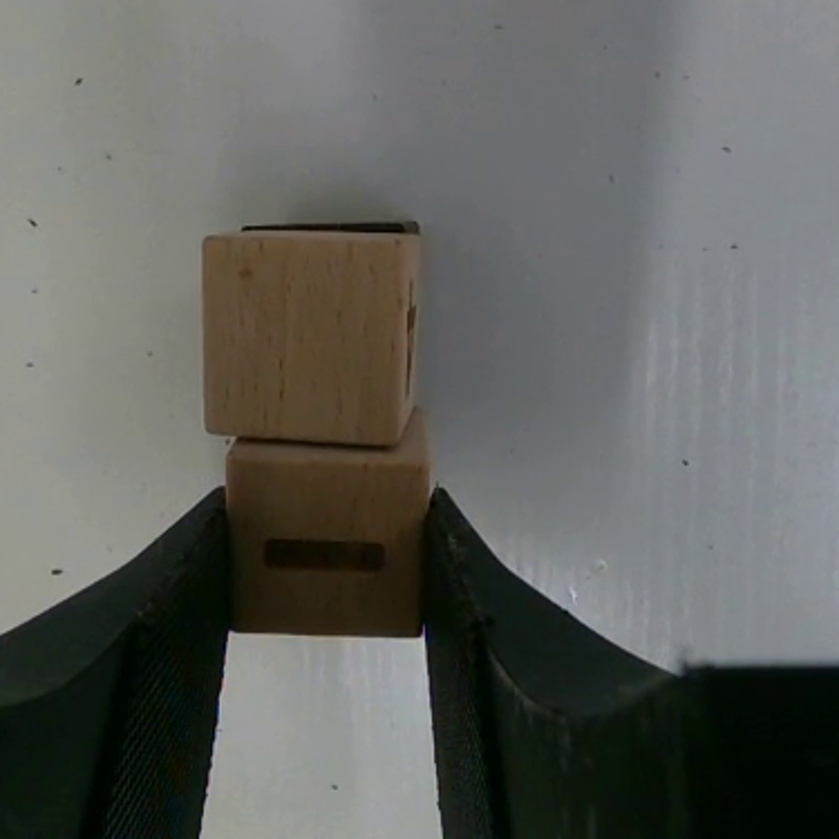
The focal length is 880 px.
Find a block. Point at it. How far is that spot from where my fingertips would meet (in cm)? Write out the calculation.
Where the fingertips would meet: pixel (326, 507), depth ~ 14.9 cm
Block: pixel (325, 517), depth ~ 13.2 cm
Ahead = object depth - fingertip depth = 13.2 - 14.9 = -1.7 cm
Right of the fingertips ~ 0.1 cm
Down from the fingertips ~ 0.0 cm
Distance = sqrt(ahead**2 + right**2 + down**2) = sqrt((-1.7)**2 + 0.1**2 + 0.0**2) = 1.7 cm
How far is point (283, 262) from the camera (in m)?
0.12
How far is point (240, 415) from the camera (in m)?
0.13
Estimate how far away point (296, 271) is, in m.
0.12
